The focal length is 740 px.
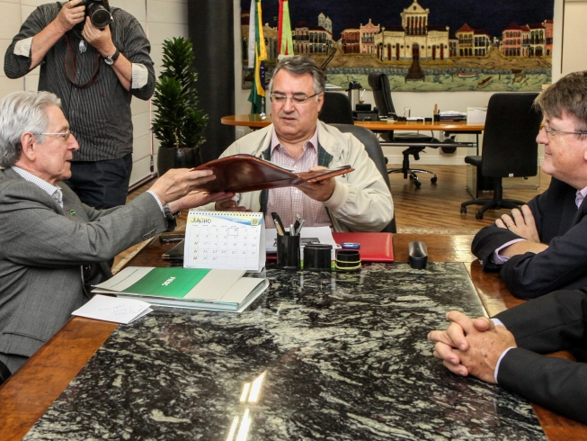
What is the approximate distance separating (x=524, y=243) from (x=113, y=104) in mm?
2170

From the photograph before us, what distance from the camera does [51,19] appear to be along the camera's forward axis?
3.54m

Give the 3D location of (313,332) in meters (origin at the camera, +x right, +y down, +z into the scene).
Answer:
(0.04, 0.25, 1.65)

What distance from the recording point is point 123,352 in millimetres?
1562

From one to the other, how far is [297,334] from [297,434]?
46 cm

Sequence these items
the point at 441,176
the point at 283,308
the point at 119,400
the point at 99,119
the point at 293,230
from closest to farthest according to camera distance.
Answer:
1. the point at 119,400
2. the point at 283,308
3. the point at 293,230
4. the point at 99,119
5. the point at 441,176

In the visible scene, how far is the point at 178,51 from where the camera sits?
700 cm

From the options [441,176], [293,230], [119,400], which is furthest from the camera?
[441,176]

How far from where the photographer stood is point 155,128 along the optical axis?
7018 mm

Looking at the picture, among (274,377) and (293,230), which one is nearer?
(274,377)

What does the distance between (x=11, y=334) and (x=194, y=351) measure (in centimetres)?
65

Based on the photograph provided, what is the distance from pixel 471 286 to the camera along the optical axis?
2.00m

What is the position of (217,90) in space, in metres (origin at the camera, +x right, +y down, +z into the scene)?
(-0.92, -1.58, 9.04)

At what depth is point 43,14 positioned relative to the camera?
11.6 ft

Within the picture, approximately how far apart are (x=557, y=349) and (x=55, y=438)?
104 cm

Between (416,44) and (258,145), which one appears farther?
(416,44)

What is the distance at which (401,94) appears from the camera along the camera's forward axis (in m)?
9.88

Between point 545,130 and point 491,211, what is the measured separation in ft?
15.3

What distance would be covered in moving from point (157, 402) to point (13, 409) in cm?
25

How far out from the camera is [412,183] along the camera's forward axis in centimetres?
841

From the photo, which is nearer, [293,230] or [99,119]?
[293,230]

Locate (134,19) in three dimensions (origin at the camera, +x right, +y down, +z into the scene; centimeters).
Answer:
(-80, -101, 373)

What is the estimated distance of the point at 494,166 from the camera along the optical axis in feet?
20.9
